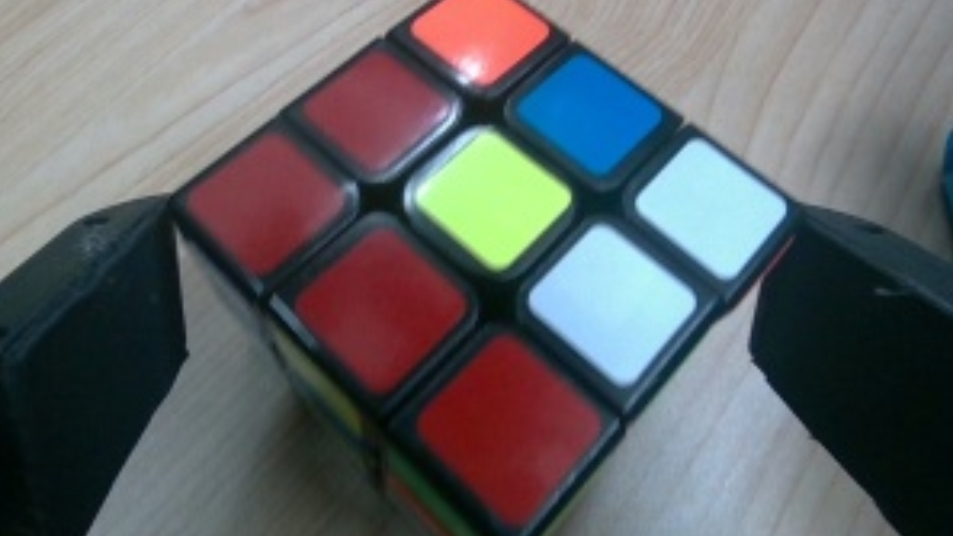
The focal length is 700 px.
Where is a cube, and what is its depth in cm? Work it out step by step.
Position in the image: (479, 255)
Opposite edges: (321, 82), (645, 407)
Size in pixels = sqrt((645 - 321)^2 + (407 - 82)^2) = 459 px
Real size ≈ 5.2 cm
Depth = focal length * real size / size in pixels = 700 * 5.2 / 459 = 7.9 cm
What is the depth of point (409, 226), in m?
0.075
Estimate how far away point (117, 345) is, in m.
0.076
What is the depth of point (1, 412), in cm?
6.2
